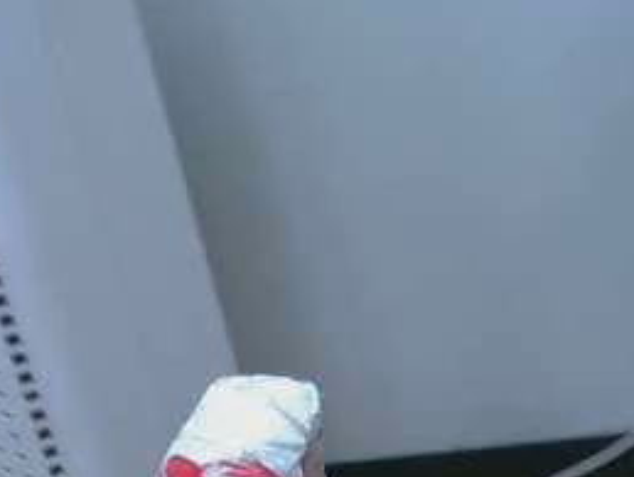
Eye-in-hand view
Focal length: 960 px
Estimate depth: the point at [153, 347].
Maybe 76.0 cm.
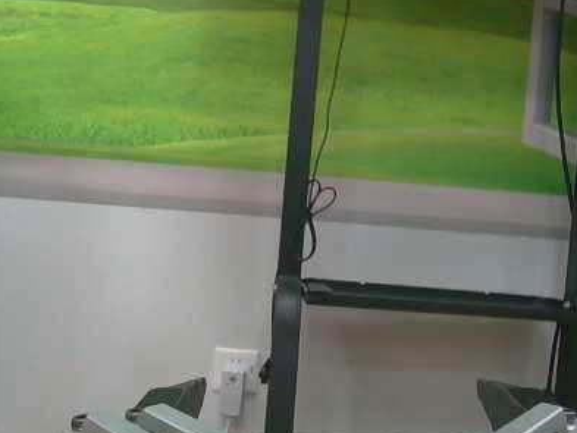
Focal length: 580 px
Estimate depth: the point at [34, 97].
Maybe 111.5 cm.
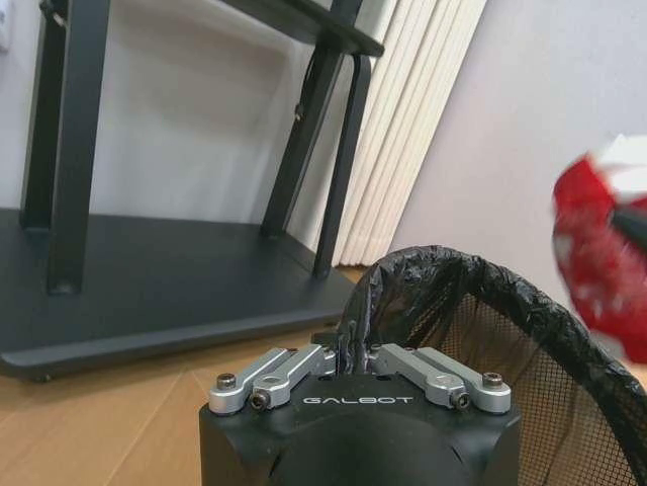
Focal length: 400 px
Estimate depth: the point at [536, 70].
Maybe 106.8 cm.
